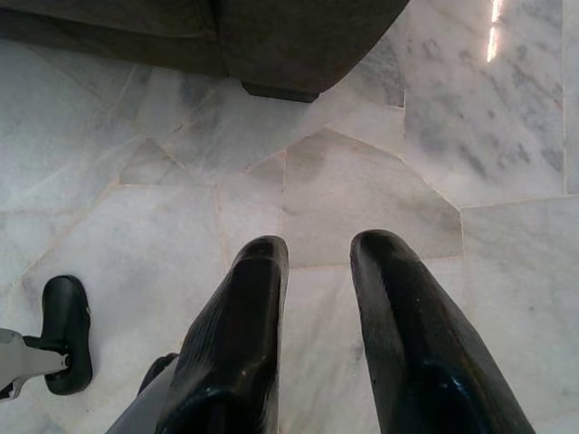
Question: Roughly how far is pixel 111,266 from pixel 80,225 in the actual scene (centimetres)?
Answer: 9.2 centimeters

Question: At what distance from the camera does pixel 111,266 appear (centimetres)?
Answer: 64.0 centimeters

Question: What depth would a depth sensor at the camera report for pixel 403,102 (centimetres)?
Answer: 71.0 centimeters

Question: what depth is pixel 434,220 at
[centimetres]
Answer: 68.7 centimeters

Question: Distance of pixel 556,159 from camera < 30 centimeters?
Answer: No

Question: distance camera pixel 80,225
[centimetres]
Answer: 64.6 centimeters

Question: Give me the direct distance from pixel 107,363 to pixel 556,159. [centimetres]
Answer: 91.6 centimeters

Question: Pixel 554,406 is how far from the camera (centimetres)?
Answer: 66.4 centimeters

